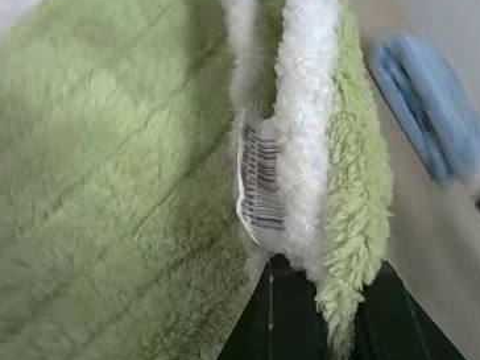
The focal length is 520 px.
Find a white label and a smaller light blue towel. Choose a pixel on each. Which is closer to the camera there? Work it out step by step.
White label: pixel (259, 203), depth ≈ 8.9 cm
Smaller light blue towel: pixel (452, 140), depth ≈ 48.6 cm
Comparison: 8.9 < 48.6
Closer to the camera: white label
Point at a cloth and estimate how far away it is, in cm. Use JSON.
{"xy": [83, 265], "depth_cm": 10.3}
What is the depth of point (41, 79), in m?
0.112
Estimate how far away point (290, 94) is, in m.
0.082
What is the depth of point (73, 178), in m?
0.106
